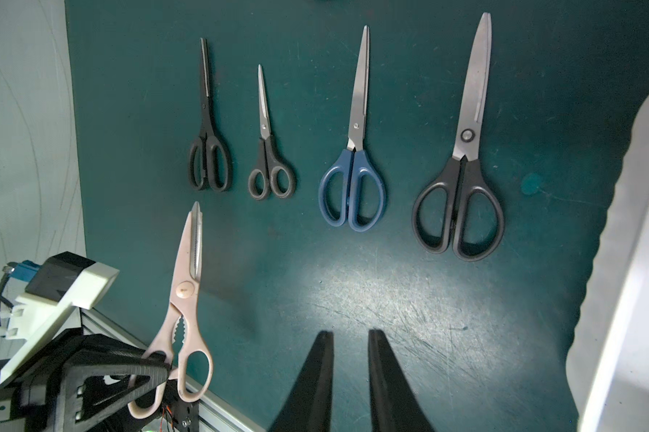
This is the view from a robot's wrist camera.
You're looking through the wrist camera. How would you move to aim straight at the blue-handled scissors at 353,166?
11 mm to the right; 22 mm up.

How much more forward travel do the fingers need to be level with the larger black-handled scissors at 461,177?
About 123 mm.

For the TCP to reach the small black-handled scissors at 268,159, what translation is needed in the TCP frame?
80 mm to the left; 16 mm up; 201 mm forward.

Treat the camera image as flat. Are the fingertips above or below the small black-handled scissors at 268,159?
Below.

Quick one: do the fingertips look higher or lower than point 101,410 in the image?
Higher.

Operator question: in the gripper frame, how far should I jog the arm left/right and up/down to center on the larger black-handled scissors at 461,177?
95 mm to the right; 24 mm up.

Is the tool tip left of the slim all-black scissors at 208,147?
No.

